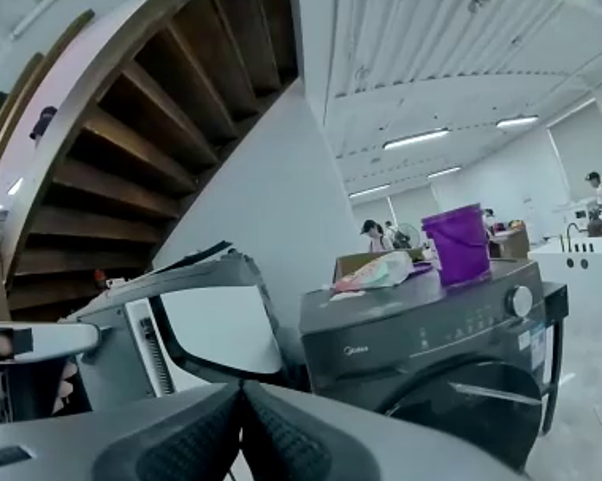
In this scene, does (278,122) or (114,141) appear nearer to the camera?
(114,141)

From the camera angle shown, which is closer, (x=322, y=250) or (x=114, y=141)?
(x=114, y=141)

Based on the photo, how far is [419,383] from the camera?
0.432m

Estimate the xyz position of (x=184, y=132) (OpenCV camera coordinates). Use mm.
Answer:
(-685, -690, 1325)

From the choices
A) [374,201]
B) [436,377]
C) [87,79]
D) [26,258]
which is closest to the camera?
[436,377]

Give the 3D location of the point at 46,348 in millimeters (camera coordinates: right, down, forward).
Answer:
(-195, 81, 111)

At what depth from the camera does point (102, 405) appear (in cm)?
49.9

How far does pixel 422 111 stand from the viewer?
307.7cm

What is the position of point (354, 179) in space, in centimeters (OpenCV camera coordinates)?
(90.6, -103.2, 414.0)

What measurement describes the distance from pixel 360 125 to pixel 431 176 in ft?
6.534

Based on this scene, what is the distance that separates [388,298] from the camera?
22.93 inches

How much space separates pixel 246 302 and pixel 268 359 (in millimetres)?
187

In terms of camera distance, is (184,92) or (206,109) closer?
(184,92)

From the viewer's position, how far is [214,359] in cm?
57.8

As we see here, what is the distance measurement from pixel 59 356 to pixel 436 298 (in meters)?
0.595

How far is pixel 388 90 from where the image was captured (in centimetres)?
251.7

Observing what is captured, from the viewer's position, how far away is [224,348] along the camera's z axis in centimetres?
59.6

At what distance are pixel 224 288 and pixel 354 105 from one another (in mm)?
2670

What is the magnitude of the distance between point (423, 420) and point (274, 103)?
2.209m

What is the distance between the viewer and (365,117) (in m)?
2.972

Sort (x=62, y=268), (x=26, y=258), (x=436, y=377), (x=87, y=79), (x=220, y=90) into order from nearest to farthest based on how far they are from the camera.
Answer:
(x=436, y=377), (x=87, y=79), (x=26, y=258), (x=62, y=268), (x=220, y=90)

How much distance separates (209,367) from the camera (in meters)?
0.568

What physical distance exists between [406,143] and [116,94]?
11.123 ft
